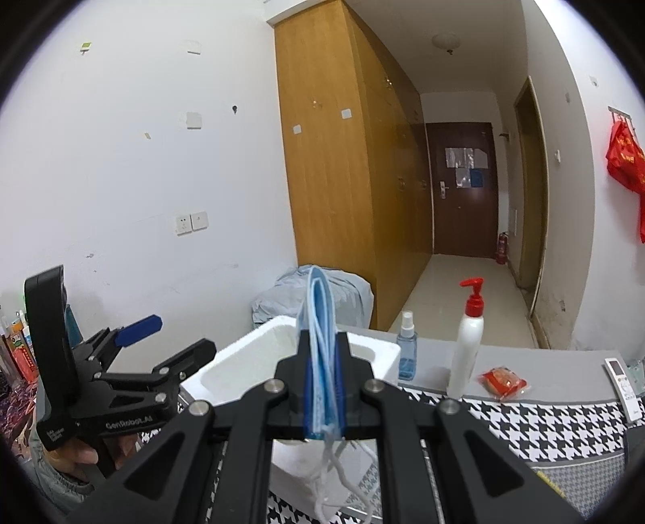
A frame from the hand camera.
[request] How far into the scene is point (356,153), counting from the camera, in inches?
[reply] 50.5 in
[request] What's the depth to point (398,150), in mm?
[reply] 1770 mm
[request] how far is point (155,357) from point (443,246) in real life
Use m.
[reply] 3.782 m
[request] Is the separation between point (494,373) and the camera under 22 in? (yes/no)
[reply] Yes
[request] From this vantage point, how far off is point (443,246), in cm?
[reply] 349.4 cm
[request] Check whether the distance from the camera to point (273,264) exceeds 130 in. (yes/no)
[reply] No
